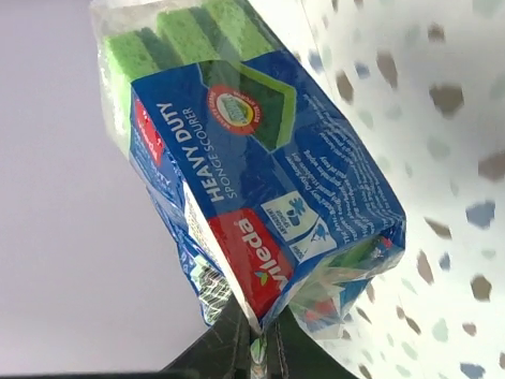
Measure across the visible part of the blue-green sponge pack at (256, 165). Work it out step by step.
Actual size: about 12.3 cm
Endpoints: (181, 7), (331, 322)
Apparent size = sqrt((331 - 181)^2 + (322 - 7)^2) = 349 px
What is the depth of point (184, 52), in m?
0.139
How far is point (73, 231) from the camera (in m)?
0.804
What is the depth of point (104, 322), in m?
0.827
